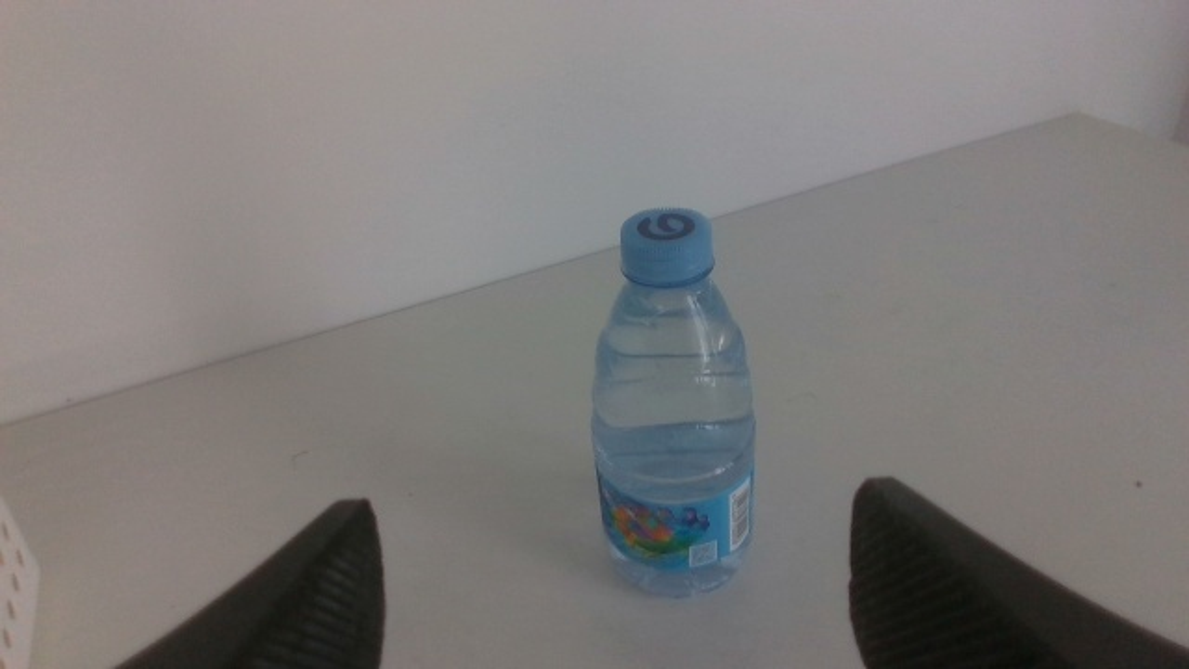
Operator: Could a parallel gripper set to 0.03 m close around the bottle located at (679, 419)? Format: JSON
Robot: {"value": false}
